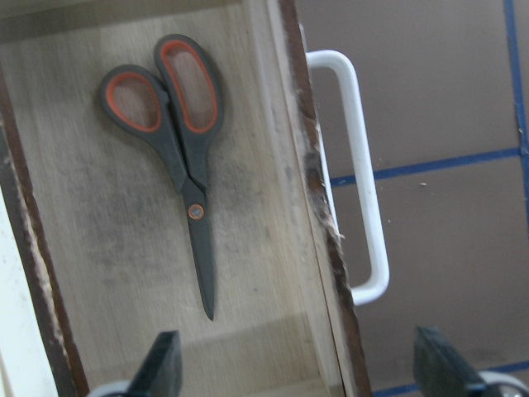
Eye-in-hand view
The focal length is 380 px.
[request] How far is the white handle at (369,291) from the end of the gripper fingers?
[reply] 4.3 in in a straight line.
